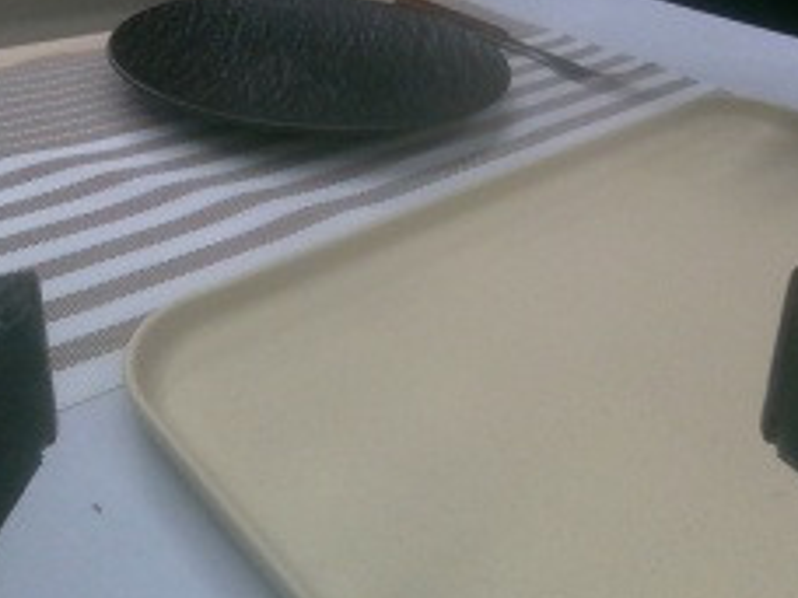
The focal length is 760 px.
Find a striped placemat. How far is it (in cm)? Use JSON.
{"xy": [15, 169], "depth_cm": 31.5}
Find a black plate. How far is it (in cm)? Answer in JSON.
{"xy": [288, 61], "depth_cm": 42.3}
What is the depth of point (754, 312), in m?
0.26
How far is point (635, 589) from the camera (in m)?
0.17
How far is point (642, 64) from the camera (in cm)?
48.7
